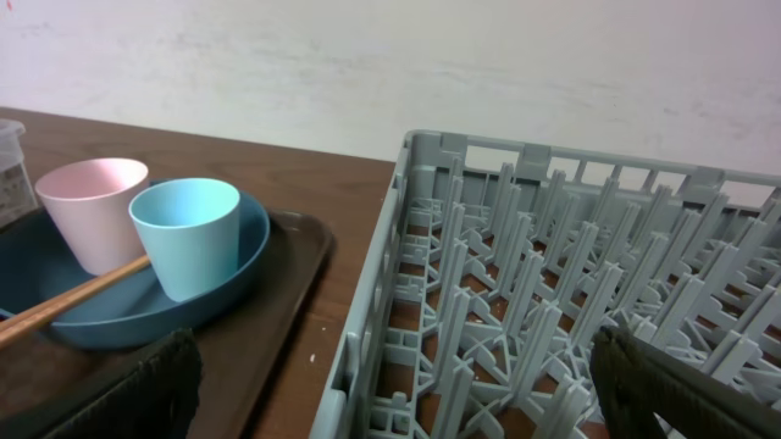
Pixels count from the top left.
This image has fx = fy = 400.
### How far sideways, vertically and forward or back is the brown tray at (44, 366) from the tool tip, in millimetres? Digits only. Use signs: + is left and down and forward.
[232, 131, 126]

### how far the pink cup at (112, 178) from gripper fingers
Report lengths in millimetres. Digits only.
350

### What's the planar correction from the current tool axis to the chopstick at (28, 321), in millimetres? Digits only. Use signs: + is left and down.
[206, 77]

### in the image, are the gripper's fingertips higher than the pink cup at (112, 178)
no

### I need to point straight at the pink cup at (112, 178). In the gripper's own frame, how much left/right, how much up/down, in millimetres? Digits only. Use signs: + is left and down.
[240, 40]

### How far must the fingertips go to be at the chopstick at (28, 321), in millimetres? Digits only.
245

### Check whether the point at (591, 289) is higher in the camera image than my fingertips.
yes

